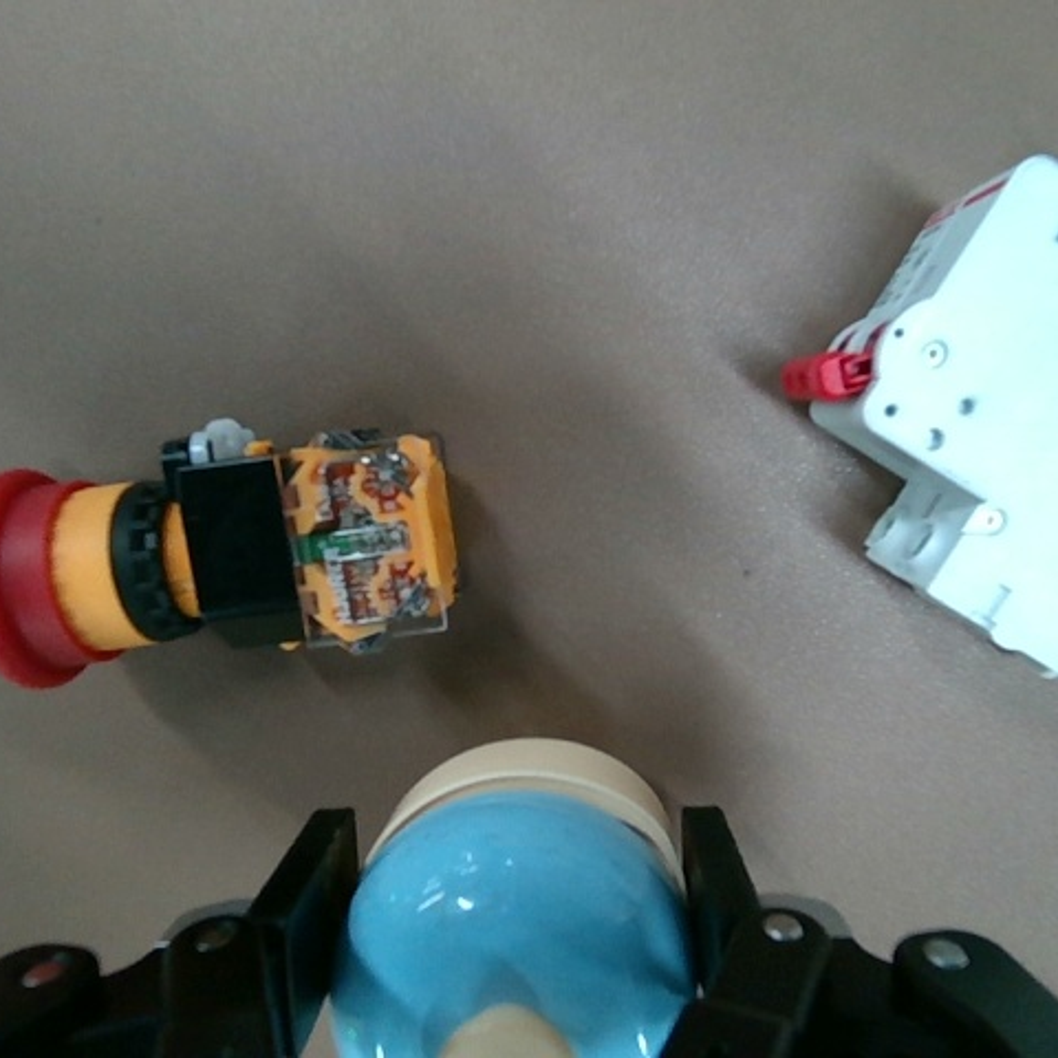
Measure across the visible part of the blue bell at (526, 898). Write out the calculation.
Real size: about 4.9 cm
Endpoints: (355, 898), (684, 898)
Size in pixels = 684 - 355 = 329 px
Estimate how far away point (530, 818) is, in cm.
12.3
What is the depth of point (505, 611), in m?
0.165
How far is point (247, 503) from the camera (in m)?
0.134
